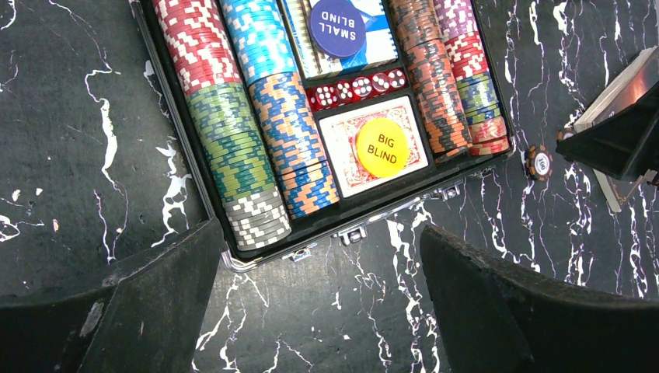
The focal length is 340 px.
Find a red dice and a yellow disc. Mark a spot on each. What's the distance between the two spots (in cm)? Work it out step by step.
Red dice: pixel (321, 95), depth ≈ 26.3 cm
Yellow disc: pixel (383, 149), depth ≈ 27.3 cm
Gap in the image plane ≈ 6.5 cm
Depth gap = 27.3 − 26.3 = 1.0 cm
Straight-line distance = √(gap in the image plane² + depth gap²) = √(6.5² + 1.0²) = 6.6 cm
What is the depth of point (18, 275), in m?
0.21
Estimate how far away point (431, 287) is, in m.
0.13
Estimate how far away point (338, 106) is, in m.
0.28
